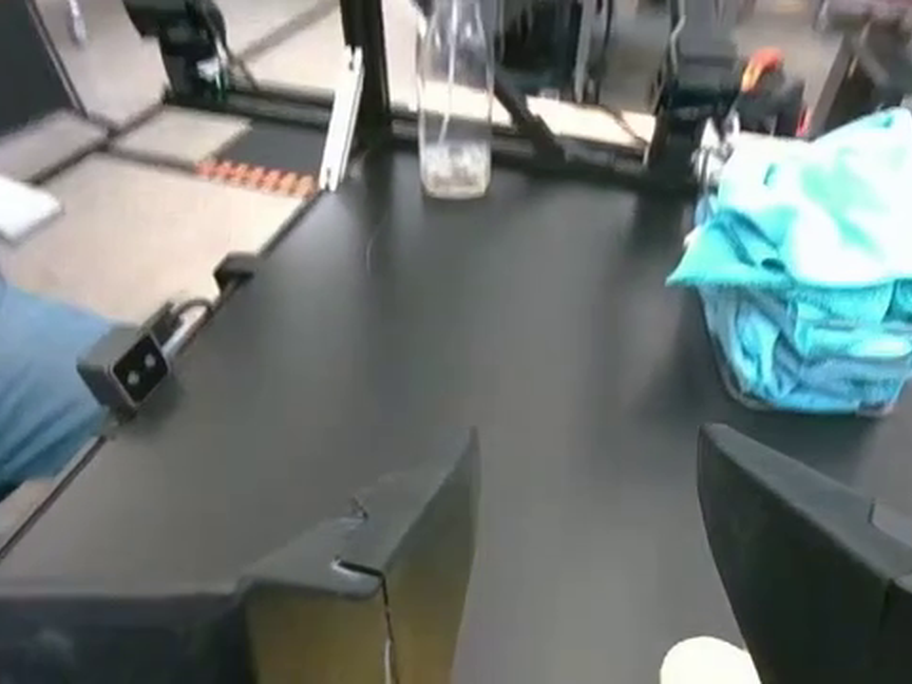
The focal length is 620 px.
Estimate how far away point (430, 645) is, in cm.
7.6
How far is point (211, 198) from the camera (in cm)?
202.8
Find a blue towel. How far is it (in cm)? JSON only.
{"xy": [819, 253], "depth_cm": 43.6}
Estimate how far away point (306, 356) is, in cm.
48.9
